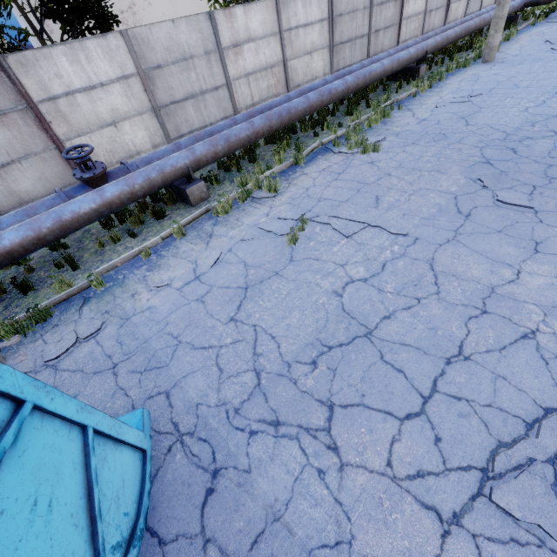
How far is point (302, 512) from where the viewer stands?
2.58m

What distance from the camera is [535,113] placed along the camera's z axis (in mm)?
7941

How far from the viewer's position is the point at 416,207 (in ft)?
18.7

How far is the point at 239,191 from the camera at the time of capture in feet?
23.2

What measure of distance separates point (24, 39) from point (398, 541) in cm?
1748

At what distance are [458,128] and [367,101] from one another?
13.6ft

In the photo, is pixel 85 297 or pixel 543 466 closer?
pixel 543 466

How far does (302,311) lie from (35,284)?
6.07m

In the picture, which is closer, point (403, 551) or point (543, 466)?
point (403, 551)

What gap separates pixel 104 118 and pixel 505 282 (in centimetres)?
1009

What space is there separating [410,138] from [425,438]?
8.25m

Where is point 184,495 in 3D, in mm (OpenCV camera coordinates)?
(-962, 2213, 2838)

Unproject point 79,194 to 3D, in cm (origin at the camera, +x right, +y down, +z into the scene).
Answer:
(-461, -195, 646)

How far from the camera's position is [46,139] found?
720cm

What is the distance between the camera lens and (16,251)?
5.32m

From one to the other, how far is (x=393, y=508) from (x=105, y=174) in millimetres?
8056

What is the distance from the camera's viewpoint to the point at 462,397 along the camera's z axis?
9.95ft

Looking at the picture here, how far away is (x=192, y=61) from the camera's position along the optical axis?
28.9 feet

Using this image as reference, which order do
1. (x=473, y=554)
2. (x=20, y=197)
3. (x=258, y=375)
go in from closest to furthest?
(x=473, y=554) → (x=258, y=375) → (x=20, y=197)

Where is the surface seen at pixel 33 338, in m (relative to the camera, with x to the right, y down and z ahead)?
(-4.32, 1.07, 4.91)

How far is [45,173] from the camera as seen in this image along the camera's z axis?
24.5 feet

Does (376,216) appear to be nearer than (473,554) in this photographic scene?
No

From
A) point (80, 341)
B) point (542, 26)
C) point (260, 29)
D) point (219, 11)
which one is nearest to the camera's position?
point (80, 341)
